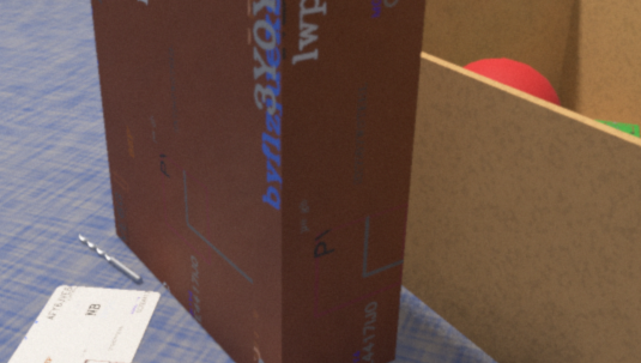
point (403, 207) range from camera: 305 millimeters
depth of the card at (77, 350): 337 millimeters
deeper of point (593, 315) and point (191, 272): point (191, 272)
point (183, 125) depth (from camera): 317 millimeters
